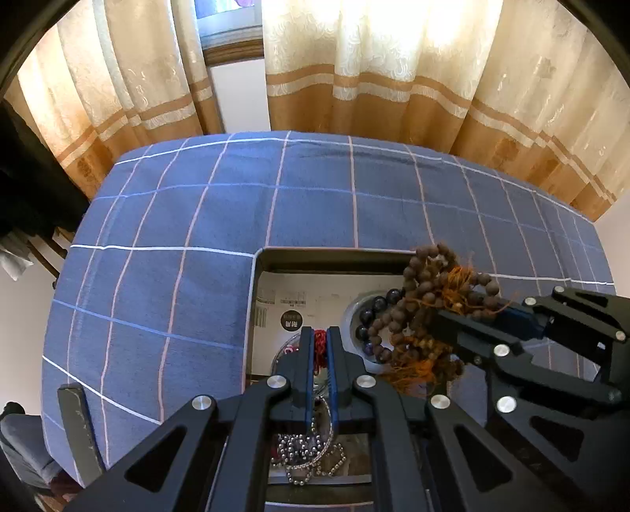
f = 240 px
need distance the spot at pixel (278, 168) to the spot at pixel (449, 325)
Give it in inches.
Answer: 10.3 inches.
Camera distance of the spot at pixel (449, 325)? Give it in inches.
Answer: 4.2 inches.
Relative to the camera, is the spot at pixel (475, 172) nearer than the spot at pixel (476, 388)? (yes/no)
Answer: No.
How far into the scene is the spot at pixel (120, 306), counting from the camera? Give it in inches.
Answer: 8.0 inches.
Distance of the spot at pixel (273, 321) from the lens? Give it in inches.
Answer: 8.1 inches.
